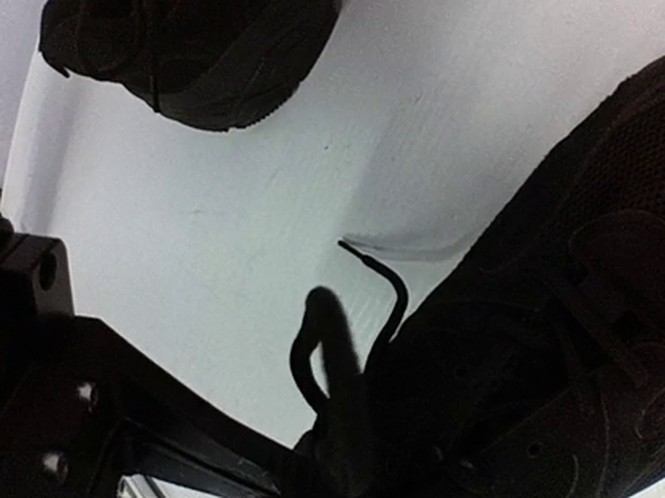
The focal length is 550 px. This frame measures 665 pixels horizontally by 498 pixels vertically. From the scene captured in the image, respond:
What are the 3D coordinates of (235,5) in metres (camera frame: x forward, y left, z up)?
(0.203, 0.040, 0.098)

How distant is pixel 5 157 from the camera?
567mm

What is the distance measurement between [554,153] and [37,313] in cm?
13.8

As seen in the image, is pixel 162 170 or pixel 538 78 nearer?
pixel 538 78

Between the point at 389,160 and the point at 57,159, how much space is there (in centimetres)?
35.5

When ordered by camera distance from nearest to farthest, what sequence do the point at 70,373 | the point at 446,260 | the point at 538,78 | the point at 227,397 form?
1. the point at 70,373
2. the point at 538,78
3. the point at 446,260
4. the point at 227,397

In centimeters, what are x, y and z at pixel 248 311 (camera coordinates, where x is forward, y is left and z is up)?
(29.6, 4.6, -3.4)

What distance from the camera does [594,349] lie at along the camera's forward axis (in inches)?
4.48

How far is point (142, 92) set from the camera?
0.717 feet

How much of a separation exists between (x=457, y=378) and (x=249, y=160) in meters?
0.193

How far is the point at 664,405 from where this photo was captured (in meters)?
0.112

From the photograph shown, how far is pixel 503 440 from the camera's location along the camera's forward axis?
0.116 m

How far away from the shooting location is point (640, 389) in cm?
11.0

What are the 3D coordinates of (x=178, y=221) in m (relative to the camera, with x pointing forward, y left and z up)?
(0.333, 0.096, 0.018)

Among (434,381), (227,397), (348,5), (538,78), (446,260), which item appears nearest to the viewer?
(434,381)

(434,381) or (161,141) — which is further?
(161,141)

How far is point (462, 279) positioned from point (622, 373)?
0.050 meters

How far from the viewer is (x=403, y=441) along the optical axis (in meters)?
0.129

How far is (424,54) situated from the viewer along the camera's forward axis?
21.9 cm

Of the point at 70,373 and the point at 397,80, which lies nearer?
the point at 70,373

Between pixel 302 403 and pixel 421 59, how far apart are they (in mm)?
177

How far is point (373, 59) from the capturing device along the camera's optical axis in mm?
236
